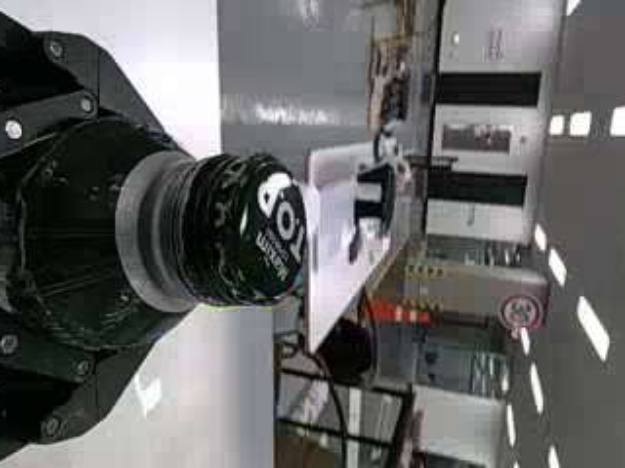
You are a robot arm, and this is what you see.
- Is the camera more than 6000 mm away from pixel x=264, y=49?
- No.
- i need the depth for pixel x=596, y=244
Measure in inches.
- Relative to the camera, pixel x=596, y=244 sits at a depth of 191.7 in.
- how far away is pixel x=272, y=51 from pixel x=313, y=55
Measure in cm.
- The Euclidean distance from pixel x=313, y=55 to pixel x=272, y=51 measures 60.5 cm.
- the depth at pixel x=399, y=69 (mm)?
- Pixel x=399, y=69 lies at roughly 5141 mm from the camera.
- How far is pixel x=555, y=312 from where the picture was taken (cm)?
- In camera coordinates, pixel x=555, y=312 has a depth of 620.8 cm.
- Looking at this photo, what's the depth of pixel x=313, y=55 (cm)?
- The estimated depth of pixel x=313, y=55 from the camera is 299.4 cm.
